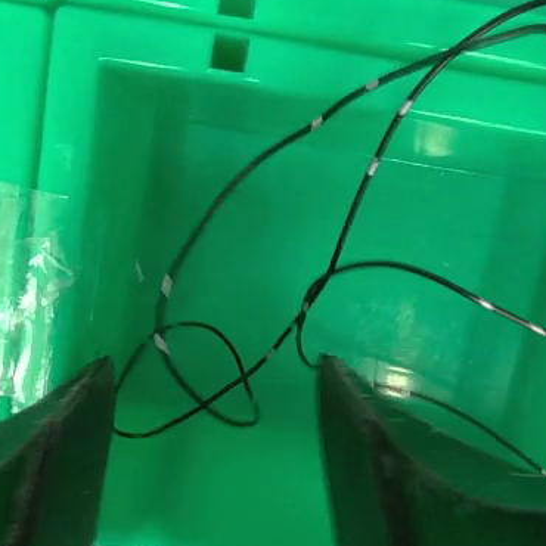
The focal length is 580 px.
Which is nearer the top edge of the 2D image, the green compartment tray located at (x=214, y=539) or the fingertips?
the fingertips
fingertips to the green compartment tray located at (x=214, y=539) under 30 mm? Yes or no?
no
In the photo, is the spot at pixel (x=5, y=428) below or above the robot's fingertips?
below
